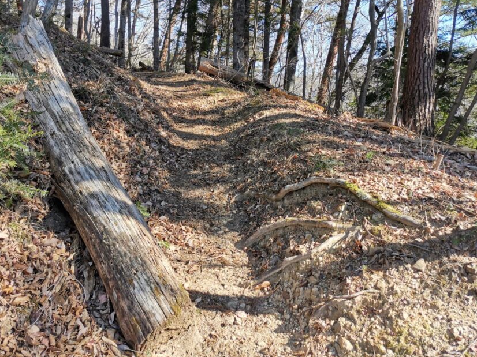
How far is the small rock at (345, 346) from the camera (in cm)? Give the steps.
Edge pixels: (340, 336), (347, 354)
Real size ≈ 16.1 cm
Size in the image = √((347 − 340)² + (354 − 336)²) = 19 px
Focal length ≈ 310 px
Depth = focal length × real size / size in the image = 310 × 16.1 / 19 = 262.7 cm
